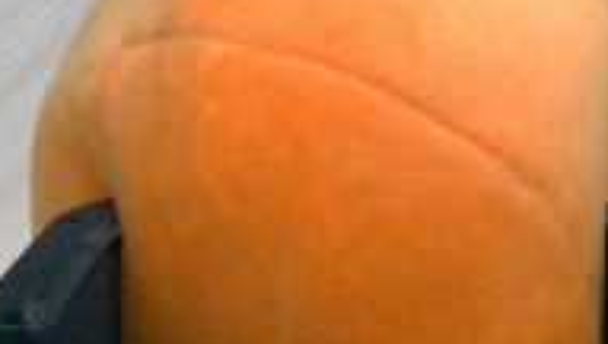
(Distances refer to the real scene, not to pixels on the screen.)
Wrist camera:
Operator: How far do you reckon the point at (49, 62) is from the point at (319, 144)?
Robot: Somewhere around 18.7 cm.
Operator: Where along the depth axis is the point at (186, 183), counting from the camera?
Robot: About 7.7 cm.
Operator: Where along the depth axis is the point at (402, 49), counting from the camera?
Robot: Somewhere near 7.6 cm.
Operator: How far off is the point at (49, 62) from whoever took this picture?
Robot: Close to 23.4 cm.
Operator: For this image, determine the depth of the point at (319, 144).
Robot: I'd say 7.3 cm.
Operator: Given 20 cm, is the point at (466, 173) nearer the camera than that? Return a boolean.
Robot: true
